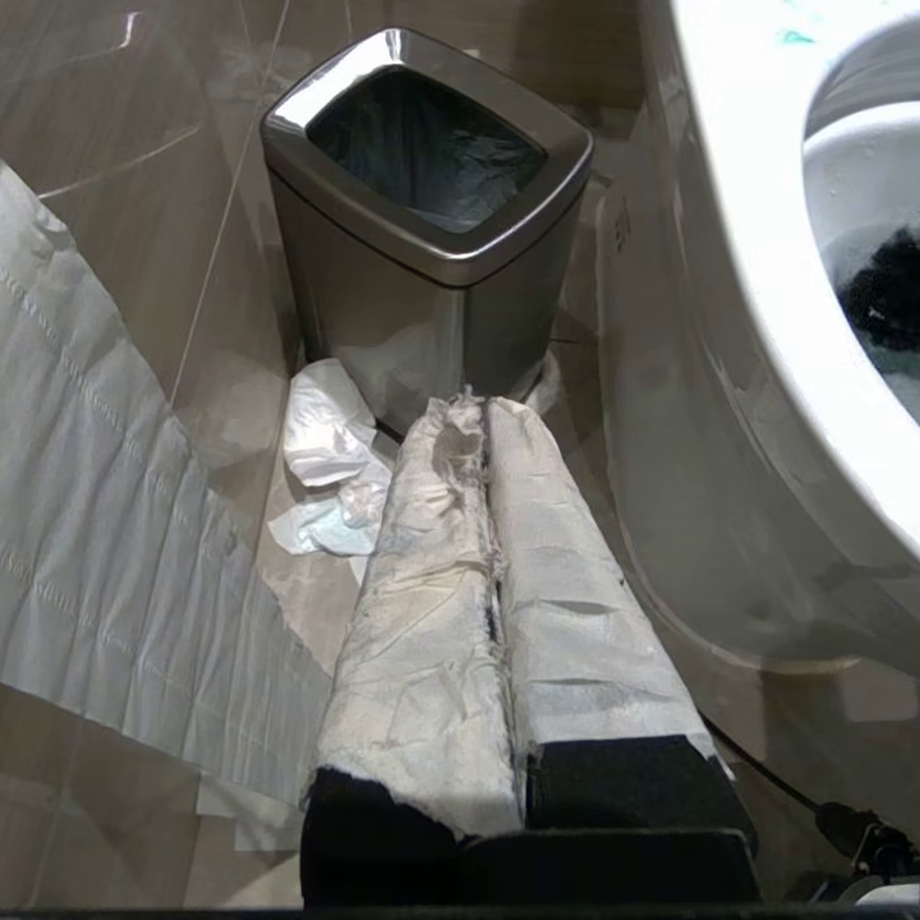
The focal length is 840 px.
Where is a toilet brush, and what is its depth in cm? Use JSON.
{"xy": [914, 298], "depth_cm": 59.5}
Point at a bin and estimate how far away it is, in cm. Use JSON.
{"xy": [426, 161], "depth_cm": 73.6}
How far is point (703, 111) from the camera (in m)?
0.46
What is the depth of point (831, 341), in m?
0.39
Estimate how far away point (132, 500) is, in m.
0.26
